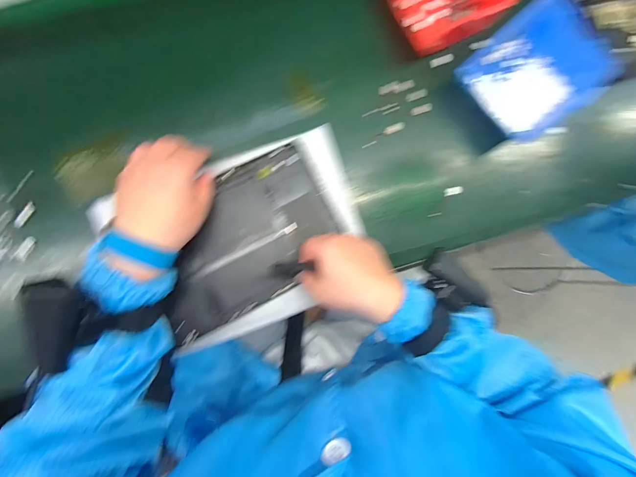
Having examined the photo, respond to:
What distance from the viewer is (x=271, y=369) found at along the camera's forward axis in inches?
16.81

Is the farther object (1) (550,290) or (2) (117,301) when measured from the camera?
(1) (550,290)

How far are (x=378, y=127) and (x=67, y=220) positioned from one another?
388mm

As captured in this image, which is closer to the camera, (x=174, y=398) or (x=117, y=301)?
(x=117, y=301)

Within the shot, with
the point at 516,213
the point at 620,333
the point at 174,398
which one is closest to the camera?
the point at 516,213

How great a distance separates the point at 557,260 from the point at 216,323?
4.165 feet

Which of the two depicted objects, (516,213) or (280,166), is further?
(516,213)

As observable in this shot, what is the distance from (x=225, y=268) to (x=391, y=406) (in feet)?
0.724

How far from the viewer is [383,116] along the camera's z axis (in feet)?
1.331

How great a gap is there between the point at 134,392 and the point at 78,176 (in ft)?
0.803

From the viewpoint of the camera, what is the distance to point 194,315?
1.126 ft

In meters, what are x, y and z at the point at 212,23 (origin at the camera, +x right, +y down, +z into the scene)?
(-0.131, -0.267, 0.388)

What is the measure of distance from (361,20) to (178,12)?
236 mm

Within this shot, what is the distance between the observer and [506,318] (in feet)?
3.874

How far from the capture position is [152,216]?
10.70 inches

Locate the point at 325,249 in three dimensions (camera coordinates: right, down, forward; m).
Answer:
(0.008, 0.012, 0.320)

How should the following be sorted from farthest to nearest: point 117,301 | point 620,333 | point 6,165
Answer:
point 620,333
point 6,165
point 117,301

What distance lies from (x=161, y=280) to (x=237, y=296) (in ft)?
0.327

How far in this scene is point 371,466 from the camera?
0.223m

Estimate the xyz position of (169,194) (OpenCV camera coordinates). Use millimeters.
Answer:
(-132, -39, 279)

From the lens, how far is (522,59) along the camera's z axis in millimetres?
420

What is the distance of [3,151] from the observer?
344 millimetres

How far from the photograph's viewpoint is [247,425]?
0.275 metres
